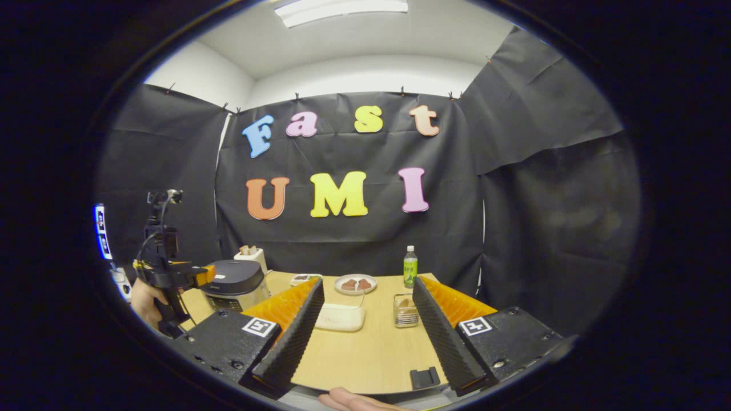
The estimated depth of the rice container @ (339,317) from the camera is 19.4 inches.
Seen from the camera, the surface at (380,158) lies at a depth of 46.0 inches.
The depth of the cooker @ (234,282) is 14.6 inches.
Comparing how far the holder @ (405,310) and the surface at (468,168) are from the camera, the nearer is the holder @ (405,310).
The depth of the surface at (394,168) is 45.4 inches.
